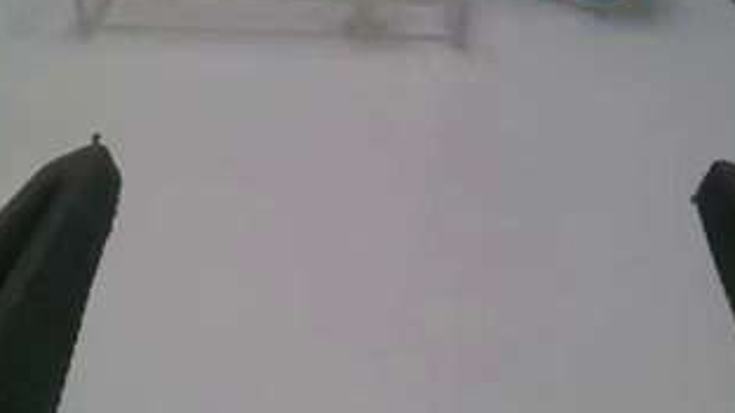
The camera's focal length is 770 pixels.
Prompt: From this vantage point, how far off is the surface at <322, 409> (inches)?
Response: 11.0 inches

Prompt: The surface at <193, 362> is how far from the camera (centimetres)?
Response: 29.3 centimetres

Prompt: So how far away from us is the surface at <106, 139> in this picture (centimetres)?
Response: 39.0 centimetres

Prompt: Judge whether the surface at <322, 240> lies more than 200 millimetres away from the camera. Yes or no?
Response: Yes

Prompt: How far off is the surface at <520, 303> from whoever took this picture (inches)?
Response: 12.7 inches

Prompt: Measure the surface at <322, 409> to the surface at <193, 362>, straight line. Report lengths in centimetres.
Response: 5.4 centimetres

